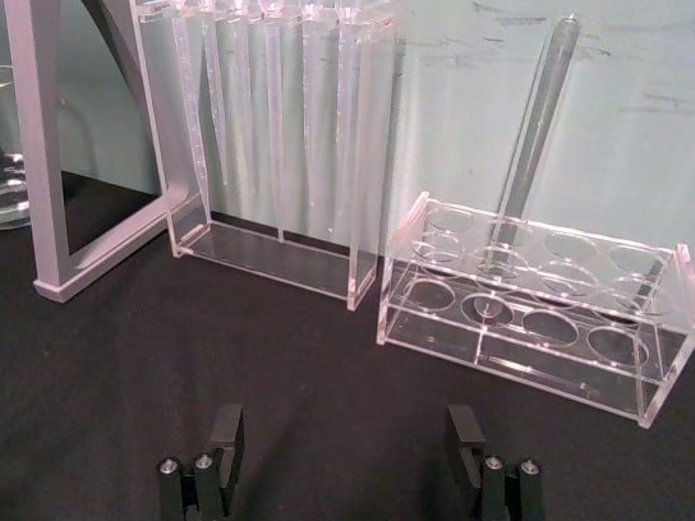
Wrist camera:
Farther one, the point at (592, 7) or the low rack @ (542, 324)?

the low rack @ (542, 324)

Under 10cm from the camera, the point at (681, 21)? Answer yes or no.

no

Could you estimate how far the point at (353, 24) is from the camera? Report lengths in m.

around 0.263m

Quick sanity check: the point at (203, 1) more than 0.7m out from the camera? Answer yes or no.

no

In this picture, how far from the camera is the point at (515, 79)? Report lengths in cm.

around 30.2cm

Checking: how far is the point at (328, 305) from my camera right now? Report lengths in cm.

around 34.8cm

